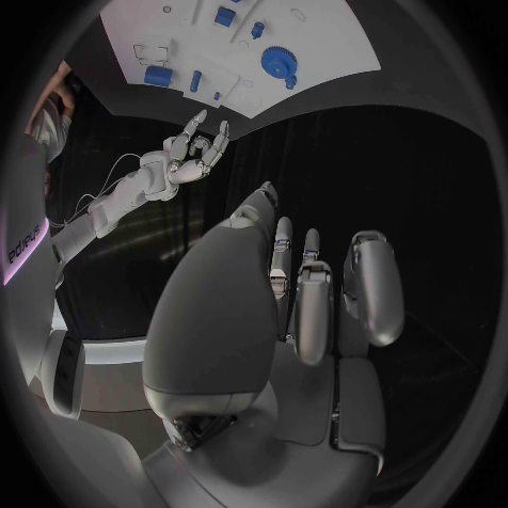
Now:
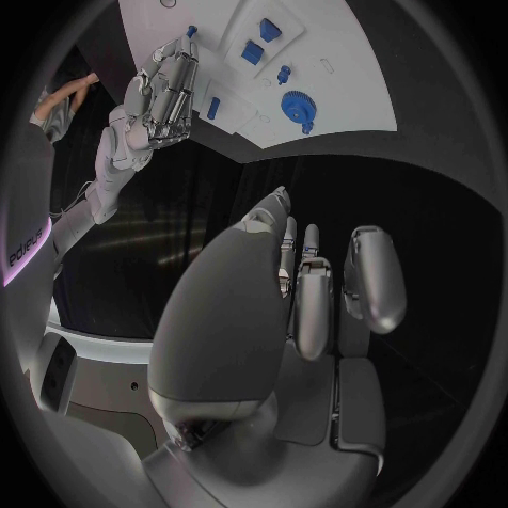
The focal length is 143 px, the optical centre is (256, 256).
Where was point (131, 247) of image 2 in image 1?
[131, 244]
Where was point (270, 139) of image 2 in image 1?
[257, 105]
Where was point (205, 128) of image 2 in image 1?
[190, 106]
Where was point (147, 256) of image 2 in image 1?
[148, 251]
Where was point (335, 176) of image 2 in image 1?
[326, 132]
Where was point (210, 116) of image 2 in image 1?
[193, 90]
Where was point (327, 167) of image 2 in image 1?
[317, 124]
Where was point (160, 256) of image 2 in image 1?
[161, 253]
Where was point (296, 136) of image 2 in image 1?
[281, 96]
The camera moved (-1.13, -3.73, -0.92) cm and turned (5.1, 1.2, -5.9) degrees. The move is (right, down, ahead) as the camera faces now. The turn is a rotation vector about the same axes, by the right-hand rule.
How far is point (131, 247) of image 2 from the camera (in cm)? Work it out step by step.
Match in image 1: (131, 244)
Lens distortion: too large to triangulate
Depth by eye ≈ 81.3 cm
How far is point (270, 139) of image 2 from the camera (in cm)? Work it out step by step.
Match in image 1: (257, 105)
Lens distortion: too large to triangulate
Depth by eye ≈ 34.0 cm
